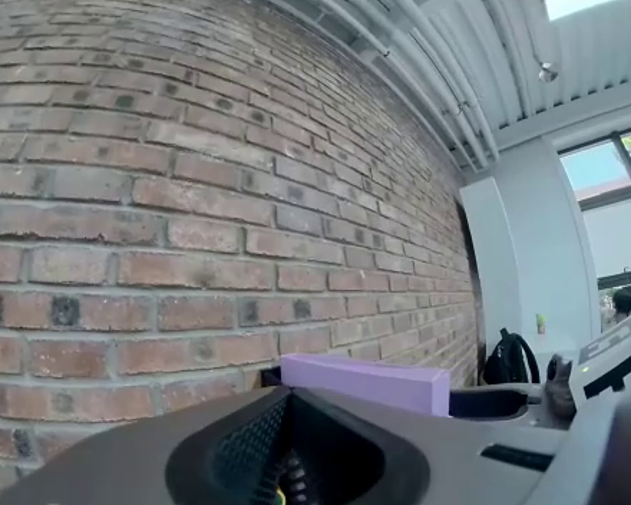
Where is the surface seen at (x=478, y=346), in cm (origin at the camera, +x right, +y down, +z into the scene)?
(117.3, 62.9, 126.7)

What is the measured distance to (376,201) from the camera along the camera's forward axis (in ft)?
2.204

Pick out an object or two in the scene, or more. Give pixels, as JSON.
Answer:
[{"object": "folder", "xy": [362, 382]}]

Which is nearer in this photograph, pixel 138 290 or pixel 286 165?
pixel 138 290

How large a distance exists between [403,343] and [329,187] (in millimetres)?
493

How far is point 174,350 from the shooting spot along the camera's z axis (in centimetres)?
23.5

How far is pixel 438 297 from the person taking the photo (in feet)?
2.780

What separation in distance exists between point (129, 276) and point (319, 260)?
33.5 centimetres

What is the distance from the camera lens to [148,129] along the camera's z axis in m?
0.281

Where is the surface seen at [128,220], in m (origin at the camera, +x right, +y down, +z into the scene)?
(-0.255, -0.052, 0.238)

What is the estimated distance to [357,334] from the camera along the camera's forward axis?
47.0 centimetres

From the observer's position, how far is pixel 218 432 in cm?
5.4

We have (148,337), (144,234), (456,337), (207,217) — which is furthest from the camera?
(456,337)

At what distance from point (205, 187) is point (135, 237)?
13.8 centimetres

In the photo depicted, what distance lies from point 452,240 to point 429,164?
50.1 centimetres

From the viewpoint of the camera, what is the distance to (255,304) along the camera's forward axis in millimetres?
332

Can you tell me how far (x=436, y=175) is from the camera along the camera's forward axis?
133.4 centimetres

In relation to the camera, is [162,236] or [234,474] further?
[162,236]
